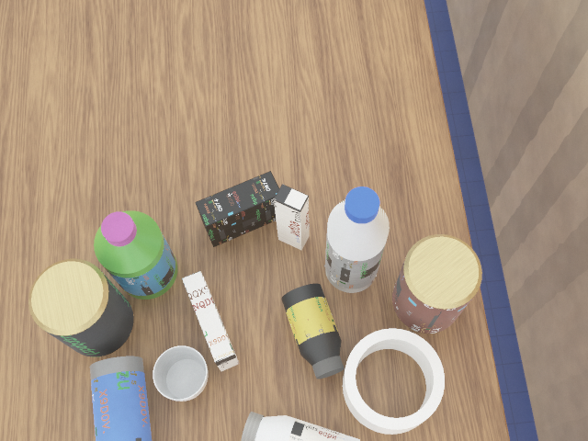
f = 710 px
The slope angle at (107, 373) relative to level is 10 deg.
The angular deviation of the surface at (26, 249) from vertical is 90 deg.
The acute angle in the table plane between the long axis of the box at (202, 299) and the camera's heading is 20 deg.
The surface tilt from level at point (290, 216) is 90 deg.
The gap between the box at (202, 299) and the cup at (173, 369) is 1 cm.
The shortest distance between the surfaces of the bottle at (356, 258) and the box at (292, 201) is 3 cm.
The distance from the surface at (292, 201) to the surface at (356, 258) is 8 cm.
